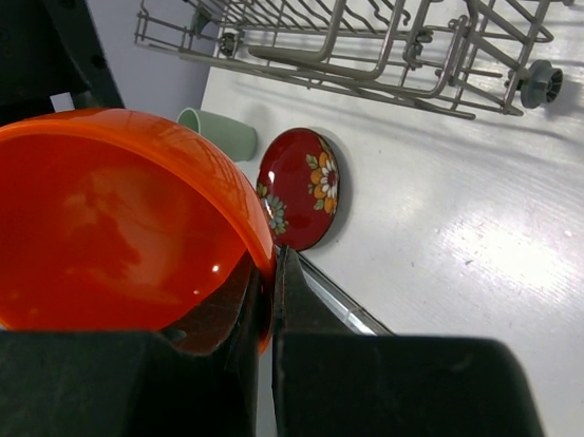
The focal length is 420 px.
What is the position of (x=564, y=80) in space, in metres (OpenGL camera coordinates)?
(0.214, 0.108, -0.322)

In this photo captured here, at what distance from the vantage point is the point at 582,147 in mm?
314

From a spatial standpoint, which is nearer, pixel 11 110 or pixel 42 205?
pixel 42 205

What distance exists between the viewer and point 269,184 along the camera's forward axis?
580 mm

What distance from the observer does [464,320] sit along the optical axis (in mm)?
386

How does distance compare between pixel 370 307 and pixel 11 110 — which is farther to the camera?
pixel 370 307

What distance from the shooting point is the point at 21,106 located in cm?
20.3

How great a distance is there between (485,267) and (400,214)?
0.326 feet

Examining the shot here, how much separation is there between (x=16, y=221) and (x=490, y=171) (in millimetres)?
355

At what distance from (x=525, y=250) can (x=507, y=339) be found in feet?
0.26

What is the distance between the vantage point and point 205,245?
175 mm

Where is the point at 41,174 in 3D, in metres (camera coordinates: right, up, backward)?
(-0.091, 0.016, -0.147)

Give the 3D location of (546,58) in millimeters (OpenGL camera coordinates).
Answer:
(206, 129, -331)

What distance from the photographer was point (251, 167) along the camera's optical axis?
635mm

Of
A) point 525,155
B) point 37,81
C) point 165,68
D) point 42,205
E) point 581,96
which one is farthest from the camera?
point 165,68

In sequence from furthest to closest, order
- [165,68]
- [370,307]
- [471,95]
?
[165,68] > [370,307] > [471,95]

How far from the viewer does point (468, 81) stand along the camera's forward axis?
37.8cm

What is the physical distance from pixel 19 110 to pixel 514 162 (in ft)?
1.18

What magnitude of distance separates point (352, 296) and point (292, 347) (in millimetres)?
466

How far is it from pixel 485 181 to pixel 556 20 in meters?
0.14

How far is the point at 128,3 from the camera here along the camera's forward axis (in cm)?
63.6

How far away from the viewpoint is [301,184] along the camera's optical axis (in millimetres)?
541

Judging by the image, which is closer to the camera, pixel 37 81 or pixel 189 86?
pixel 37 81
